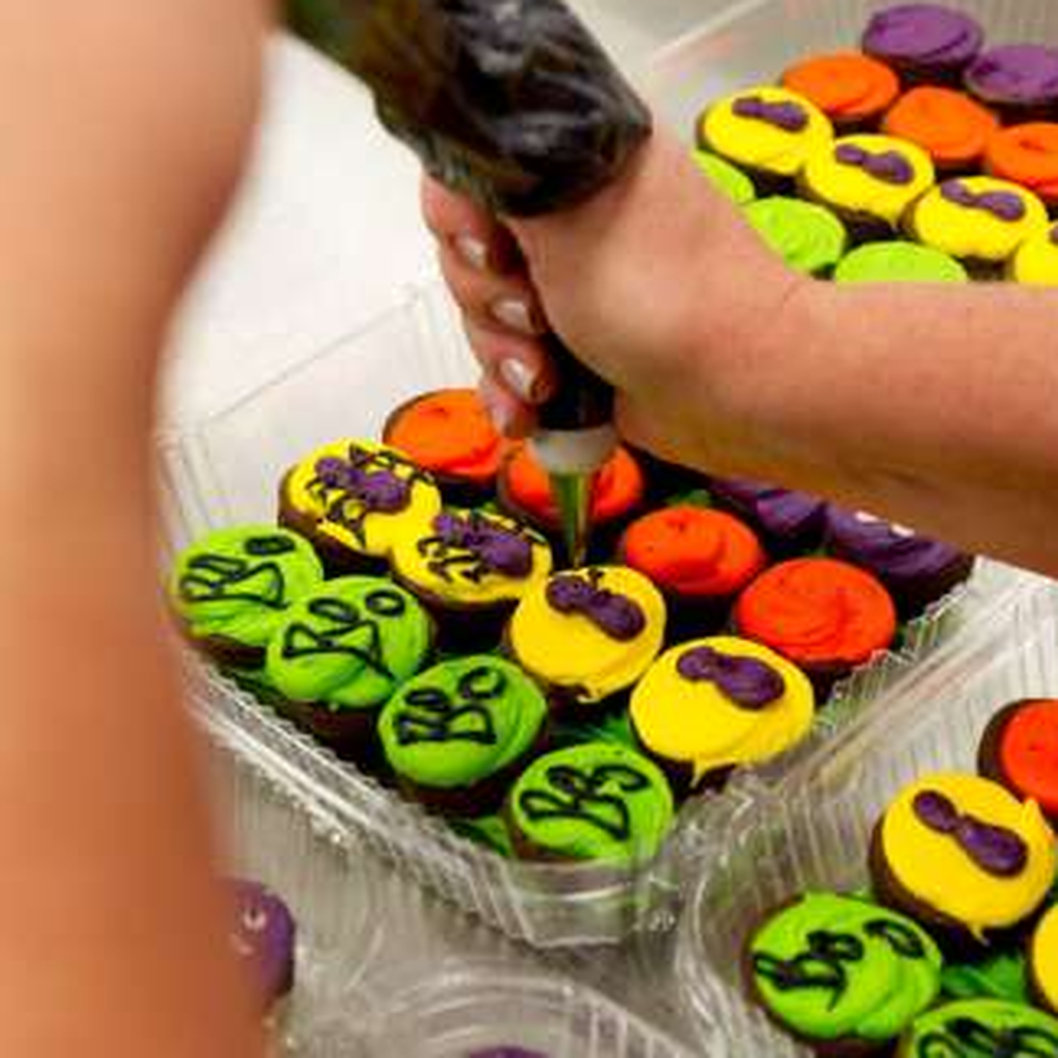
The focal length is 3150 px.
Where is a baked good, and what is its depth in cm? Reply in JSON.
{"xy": [964, 857], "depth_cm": 84.6}
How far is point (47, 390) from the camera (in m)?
0.517
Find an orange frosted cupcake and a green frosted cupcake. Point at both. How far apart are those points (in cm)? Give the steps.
Orange frosted cupcake: pixel (817, 615), depth: about 91.1 cm
Green frosted cupcake: pixel (462, 733), depth: about 85.5 cm
Gap in the image plane: about 10.1 cm
Depth gap = 91.1 - 85.5 = 5.6 cm
Distance = sqrt(gap in the image plane^2 + depth gap^2) = sqrt(10.1^2 + 5.6^2) = 11.5 cm
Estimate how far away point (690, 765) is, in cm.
85.9
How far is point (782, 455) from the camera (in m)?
0.776
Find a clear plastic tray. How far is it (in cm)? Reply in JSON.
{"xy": [1007, 17], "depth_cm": 114.2}
